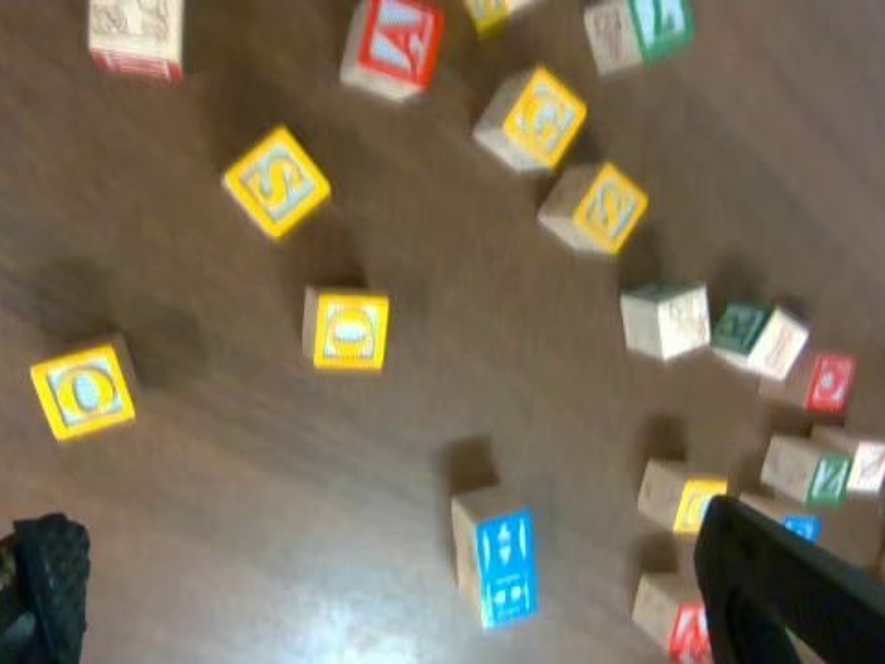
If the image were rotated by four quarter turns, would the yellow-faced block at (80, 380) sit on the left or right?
left
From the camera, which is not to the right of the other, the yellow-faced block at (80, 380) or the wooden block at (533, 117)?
the yellow-faced block
